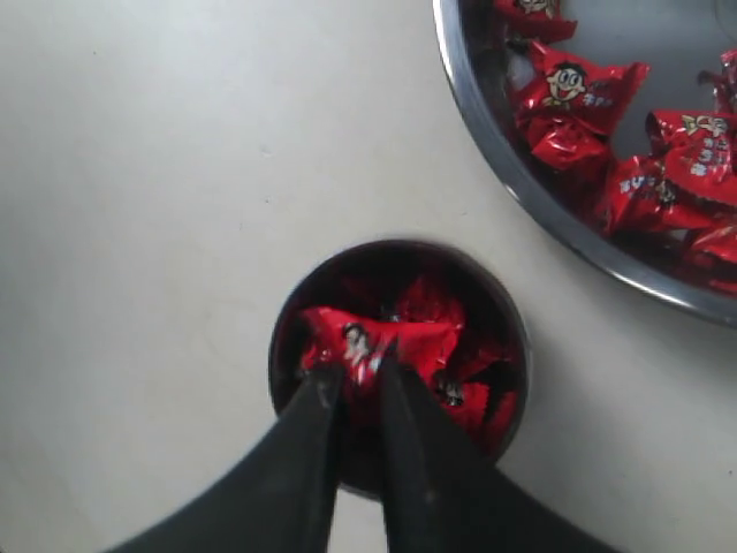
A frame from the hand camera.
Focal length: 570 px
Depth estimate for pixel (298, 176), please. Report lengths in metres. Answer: 0.23 metres
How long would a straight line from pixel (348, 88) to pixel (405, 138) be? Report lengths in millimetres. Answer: 31 millimetres
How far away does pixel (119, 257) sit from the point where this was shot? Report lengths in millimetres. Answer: 240 millimetres
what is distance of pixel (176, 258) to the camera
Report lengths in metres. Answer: 0.24 metres
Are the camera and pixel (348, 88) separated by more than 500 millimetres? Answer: Nope
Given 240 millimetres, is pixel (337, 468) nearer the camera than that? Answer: Yep
